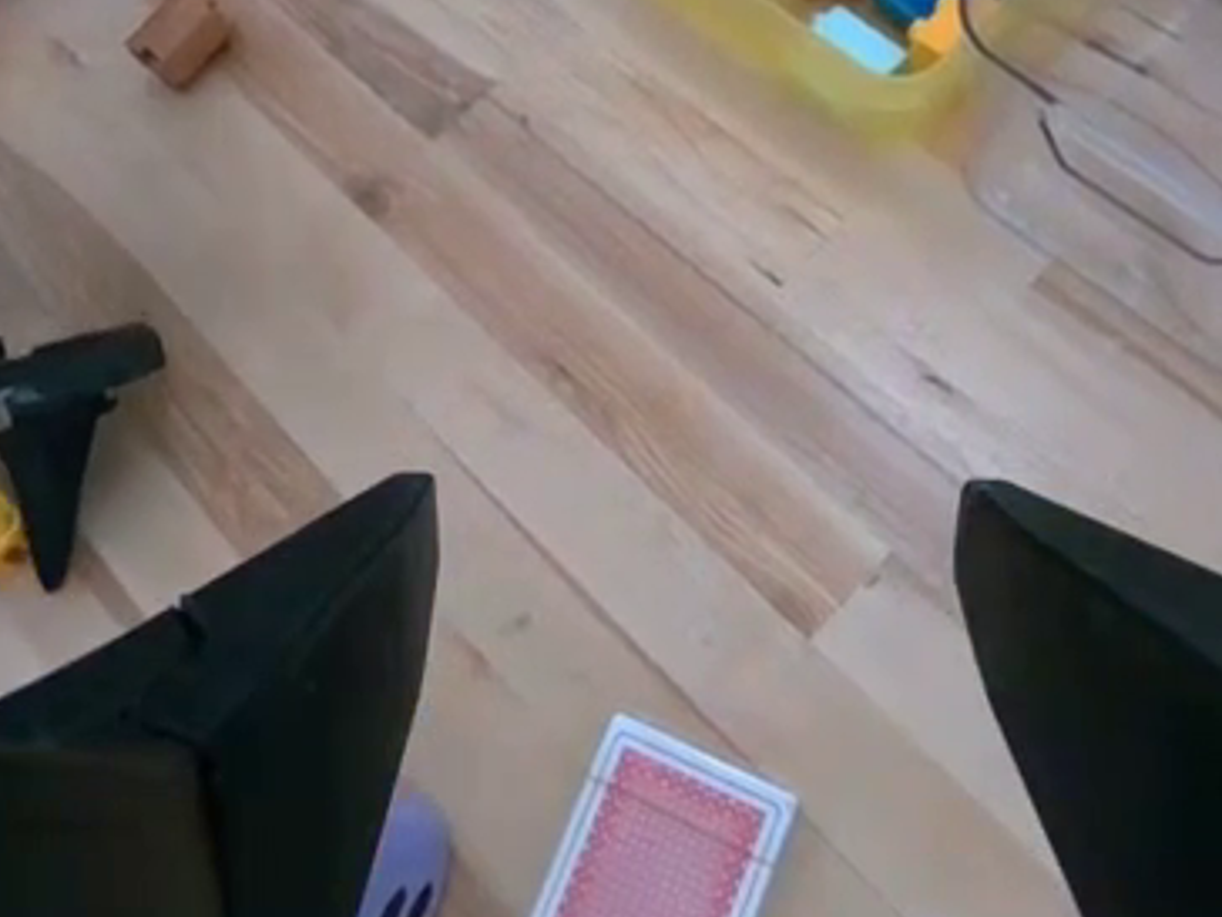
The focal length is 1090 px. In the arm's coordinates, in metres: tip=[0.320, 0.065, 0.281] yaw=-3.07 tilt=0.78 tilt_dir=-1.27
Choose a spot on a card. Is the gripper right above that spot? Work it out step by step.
Card: at (659, 834)
Going straight down, the gripper lands at: (820, 706)
Offset right in the image ≈ -0.055 m
Offset up in the image ≈ -0.040 m
Image right, in the arm's axes = (cos(yaw), sin(yaw)) = (cos(-3.07), sin(-3.07)) = (-0.997, -0.072)
Image up, in the arm's axes = (-sin(yaw), cos(yaw)) = (0.072, -0.997)
Move = offset right × image right + offset up × image up = -0.055 × (-0.997, -0.072) + (-0.040) × (0.072, -0.997) = (0.052, 0.044) m
Target = tip + move = (0.320, 0.065) + (0.052, 0.044) = (0.372, 0.109) m
Distance to move = √(0.052² + 0.044²) = 0.068 m
Lined up (within 0.02 m)? 0.068 ≥ 0.02, so no
